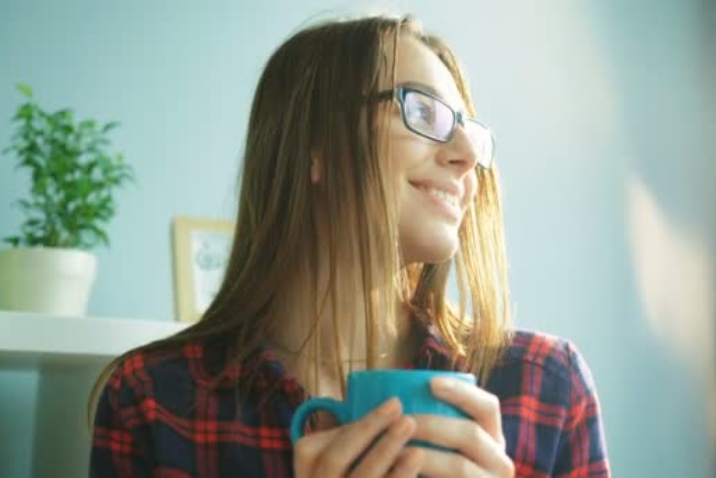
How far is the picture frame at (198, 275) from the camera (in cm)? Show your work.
Edges: (193, 217), (193, 322)
True span ≈ 18.6 cm
Span in the image = 322 − 217 = 105 px
Focal length ≈ 860 px
Distance = focal length × true span / span in the image = 860 × 18.6 / 105 = 152.3 cm
